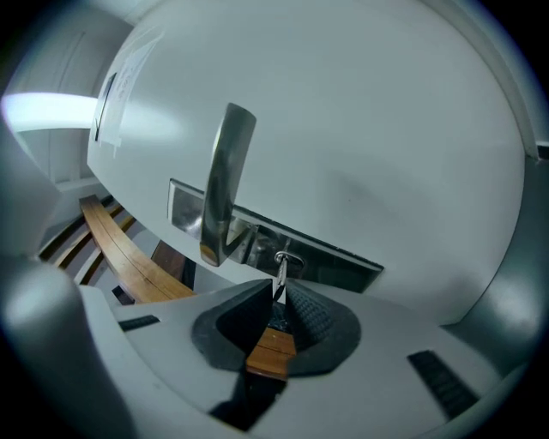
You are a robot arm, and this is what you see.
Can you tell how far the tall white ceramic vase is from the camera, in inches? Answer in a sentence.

I can't spot any tall white ceramic vase.

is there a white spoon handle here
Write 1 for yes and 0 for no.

0

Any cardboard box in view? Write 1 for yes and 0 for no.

0

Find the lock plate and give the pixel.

x=343, y=257

